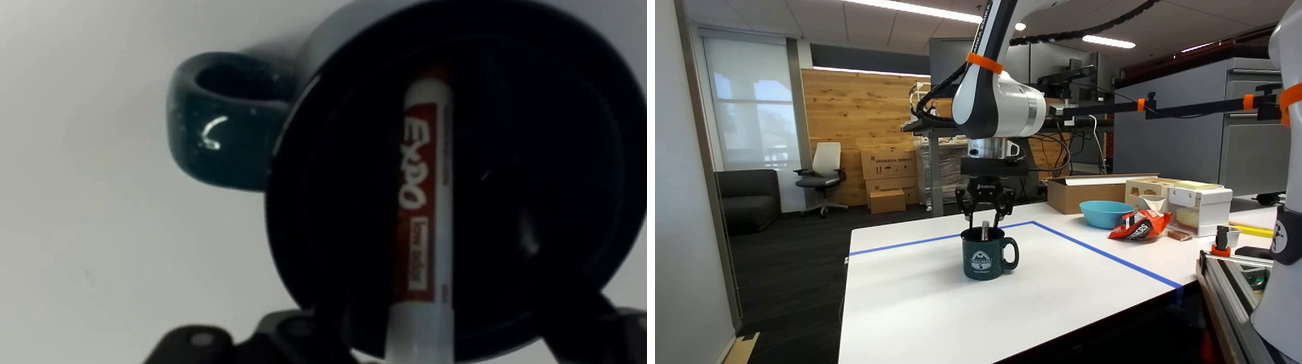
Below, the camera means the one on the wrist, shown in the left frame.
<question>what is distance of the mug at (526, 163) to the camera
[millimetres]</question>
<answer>The depth is 197mm.</answer>
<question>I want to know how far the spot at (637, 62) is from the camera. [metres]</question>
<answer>I'd estimate 0.24m.</answer>
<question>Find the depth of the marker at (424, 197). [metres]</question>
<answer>Maybe 0.17m.</answer>
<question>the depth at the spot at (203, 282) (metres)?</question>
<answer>I'd say 0.26m.</answer>
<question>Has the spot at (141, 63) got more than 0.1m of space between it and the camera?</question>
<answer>Yes.</answer>
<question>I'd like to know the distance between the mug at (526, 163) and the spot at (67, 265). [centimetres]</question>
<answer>That's roughly 19cm.</answer>
